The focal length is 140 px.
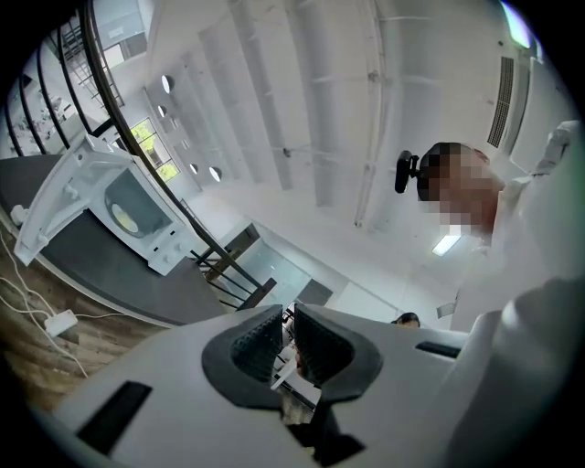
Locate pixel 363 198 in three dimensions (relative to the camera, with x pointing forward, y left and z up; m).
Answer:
(2.587, -1.451, 0.775)

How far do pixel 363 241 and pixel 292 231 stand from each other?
1.712m

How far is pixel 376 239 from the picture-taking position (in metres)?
2.928

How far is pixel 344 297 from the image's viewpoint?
245.2 cm

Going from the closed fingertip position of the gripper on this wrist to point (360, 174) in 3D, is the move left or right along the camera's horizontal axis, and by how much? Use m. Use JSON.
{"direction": "right", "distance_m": 1.316}

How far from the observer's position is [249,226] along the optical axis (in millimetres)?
4714

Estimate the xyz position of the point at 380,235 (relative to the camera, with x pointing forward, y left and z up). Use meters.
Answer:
(2.953, -2.098, 0.033)

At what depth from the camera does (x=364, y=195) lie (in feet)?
8.264

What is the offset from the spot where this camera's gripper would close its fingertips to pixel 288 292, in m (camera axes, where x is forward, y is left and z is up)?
(4.213, 0.127, -1.782)

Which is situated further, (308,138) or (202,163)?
(202,163)

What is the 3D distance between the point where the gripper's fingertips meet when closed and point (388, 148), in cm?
259.7

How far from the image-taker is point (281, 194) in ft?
14.593

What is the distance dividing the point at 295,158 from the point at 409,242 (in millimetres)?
3355

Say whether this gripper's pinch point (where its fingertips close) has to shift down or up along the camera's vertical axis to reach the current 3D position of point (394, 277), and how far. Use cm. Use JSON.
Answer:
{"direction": "down", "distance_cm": 76.9}

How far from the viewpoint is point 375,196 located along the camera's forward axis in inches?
94.38

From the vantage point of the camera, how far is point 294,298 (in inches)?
165.21

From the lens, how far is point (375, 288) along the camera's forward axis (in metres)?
2.341

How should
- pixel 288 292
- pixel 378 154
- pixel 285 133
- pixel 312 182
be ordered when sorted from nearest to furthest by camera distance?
pixel 378 154, pixel 285 133, pixel 312 182, pixel 288 292

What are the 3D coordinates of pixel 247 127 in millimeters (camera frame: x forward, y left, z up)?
(3276, 1288, 3152)

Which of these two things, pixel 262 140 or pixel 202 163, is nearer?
pixel 262 140

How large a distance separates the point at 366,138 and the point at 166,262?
9.278ft

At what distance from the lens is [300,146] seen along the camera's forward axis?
2929 mm

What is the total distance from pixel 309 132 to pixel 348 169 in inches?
43.23

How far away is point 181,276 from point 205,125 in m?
5.890

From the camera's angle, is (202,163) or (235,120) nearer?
(235,120)

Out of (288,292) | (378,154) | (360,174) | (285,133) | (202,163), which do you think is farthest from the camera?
(202,163)

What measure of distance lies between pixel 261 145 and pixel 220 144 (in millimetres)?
2168
